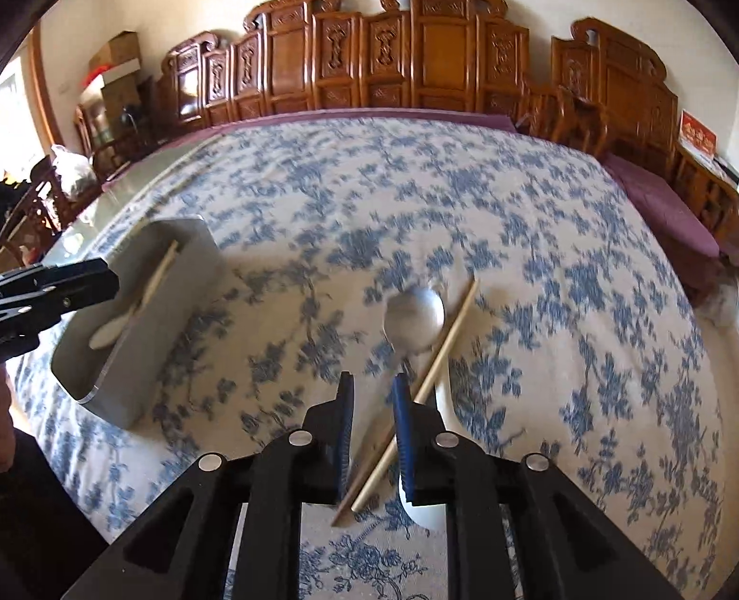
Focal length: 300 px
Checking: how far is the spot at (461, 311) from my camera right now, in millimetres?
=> 219 mm, roughly.
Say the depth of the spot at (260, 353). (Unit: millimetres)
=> Depth: 211 mm.
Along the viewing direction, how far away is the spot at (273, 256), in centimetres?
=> Looks like 28.1 cm.
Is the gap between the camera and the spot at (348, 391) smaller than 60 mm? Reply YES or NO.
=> NO.
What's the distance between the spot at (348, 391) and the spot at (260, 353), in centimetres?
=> I get 12.8 cm.
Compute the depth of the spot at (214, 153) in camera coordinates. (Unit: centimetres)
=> Approximately 54.9 cm.
